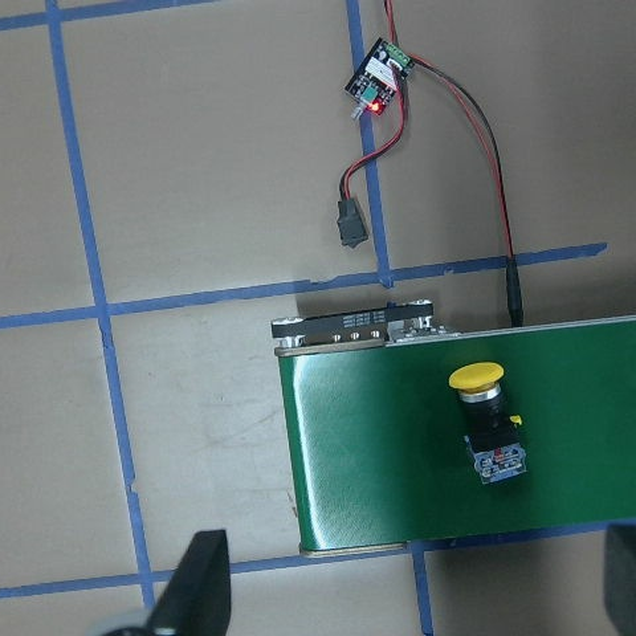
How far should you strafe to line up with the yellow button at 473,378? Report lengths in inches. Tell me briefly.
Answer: From here, 2.5 inches to the right.
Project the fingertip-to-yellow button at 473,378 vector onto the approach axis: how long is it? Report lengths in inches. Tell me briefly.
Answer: Approximately 11.1 inches.
